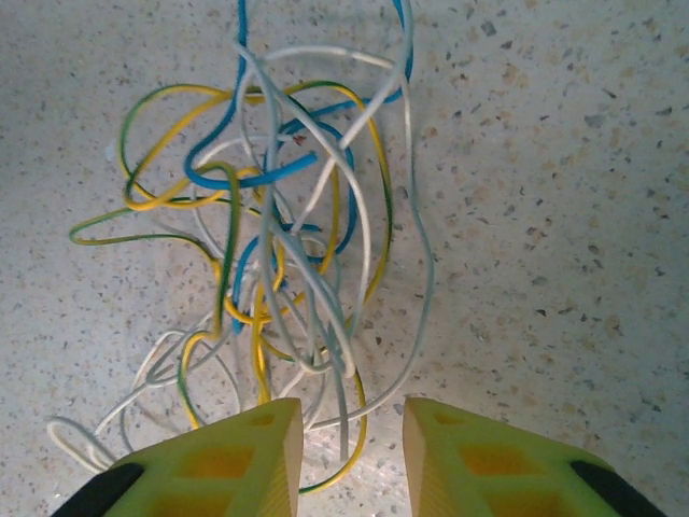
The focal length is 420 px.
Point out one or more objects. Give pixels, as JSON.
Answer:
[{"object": "cables", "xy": [281, 248]}]

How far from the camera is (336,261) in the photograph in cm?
13.6

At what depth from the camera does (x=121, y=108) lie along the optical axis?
190mm

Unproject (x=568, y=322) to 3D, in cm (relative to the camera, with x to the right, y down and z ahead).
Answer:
(5.7, 1.5, 10.7)

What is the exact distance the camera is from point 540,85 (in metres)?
0.113

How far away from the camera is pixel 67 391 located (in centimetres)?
19.8

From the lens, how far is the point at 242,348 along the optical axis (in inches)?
6.01

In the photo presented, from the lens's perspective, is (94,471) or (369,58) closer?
(369,58)

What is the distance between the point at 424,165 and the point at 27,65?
233mm

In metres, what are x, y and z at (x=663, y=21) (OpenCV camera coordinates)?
(0.077, -0.059, 0.101)

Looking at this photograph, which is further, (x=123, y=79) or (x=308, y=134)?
(x=123, y=79)

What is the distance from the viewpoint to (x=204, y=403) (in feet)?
0.524

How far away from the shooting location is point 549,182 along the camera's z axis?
111 millimetres

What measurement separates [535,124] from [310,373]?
10.1 cm

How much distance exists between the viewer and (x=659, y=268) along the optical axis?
9.9cm

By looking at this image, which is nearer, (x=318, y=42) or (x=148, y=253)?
(x=318, y=42)

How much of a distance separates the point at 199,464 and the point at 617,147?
117 mm

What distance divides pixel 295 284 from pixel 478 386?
6.6cm
